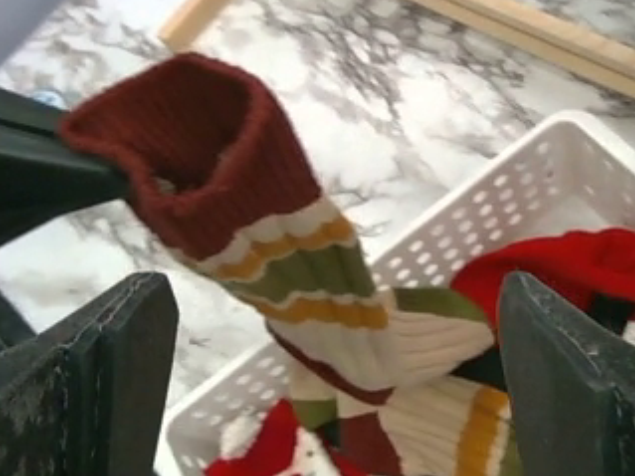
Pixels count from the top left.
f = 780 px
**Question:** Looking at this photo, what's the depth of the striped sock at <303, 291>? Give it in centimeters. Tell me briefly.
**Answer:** Measured from the camera, the striped sock at <303, 291> is 24.9 centimeters away.

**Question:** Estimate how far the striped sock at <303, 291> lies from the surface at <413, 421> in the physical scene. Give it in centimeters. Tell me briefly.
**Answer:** From the surface at <413, 421> to the striped sock at <303, 291> it is 18.9 centimeters.

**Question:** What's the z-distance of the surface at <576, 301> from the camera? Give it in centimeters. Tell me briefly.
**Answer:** The range from the camera to the surface at <576, 301> is 43.6 centimeters.

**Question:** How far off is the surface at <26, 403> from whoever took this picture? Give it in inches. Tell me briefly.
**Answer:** In this image, the depth of the surface at <26, 403> is roughly 3.5 inches.

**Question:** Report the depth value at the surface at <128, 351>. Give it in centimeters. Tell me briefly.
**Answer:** The camera sees the surface at <128, 351> at a depth of 12.2 centimeters.

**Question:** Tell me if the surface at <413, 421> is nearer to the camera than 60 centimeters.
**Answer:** Yes.

